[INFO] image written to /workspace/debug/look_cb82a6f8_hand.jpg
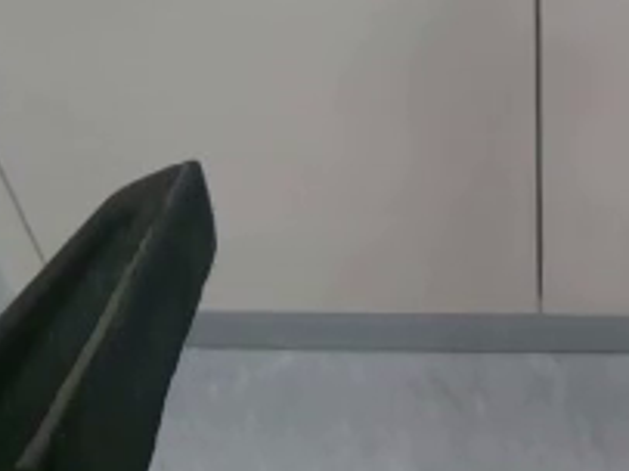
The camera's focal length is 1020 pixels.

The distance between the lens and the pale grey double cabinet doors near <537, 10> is 670 mm.
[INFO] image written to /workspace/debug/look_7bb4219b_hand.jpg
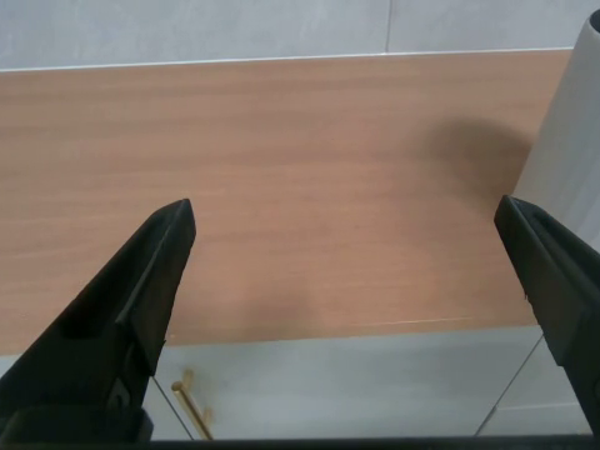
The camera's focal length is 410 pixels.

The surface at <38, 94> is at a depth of 630 mm.
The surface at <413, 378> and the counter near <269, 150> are 312 mm apart.
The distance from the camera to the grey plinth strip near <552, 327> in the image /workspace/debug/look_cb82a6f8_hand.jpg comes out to 964 mm.
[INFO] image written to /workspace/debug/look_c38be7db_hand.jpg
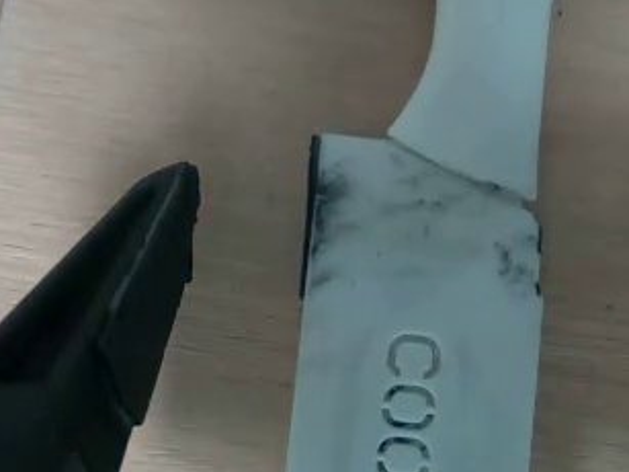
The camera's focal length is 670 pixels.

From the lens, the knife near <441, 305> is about 103 mm away.
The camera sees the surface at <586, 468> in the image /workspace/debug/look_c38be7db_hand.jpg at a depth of 113 mm.
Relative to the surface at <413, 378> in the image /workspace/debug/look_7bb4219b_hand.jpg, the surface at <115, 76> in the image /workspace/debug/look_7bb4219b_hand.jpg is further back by 235 mm.
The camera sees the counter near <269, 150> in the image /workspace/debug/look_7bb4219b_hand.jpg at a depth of 505 mm.
